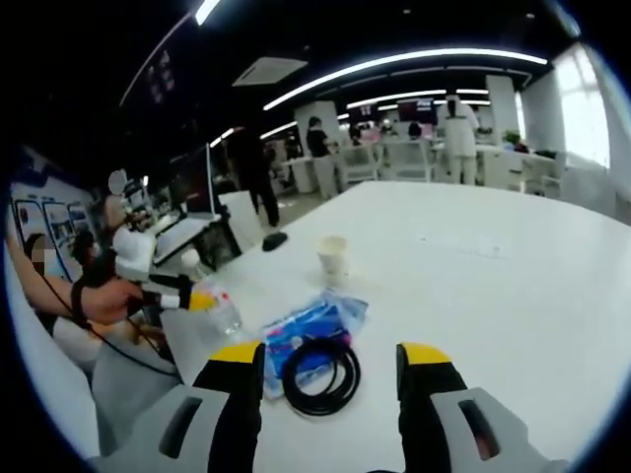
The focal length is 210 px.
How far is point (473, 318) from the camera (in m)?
0.26
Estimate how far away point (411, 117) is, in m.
2.52
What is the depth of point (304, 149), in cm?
470.3
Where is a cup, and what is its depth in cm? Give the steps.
Position in the image: (331, 248)
Edges: (321, 261), (346, 260)
Apparent size = √((346 − 321)² + (261 − 260)²) = 25 px
Real size ≈ 4.9 cm
Distance from the camera = focal length × real size ÷ apparent size = 210 × 4.9 ÷ 25 = 41.2 cm
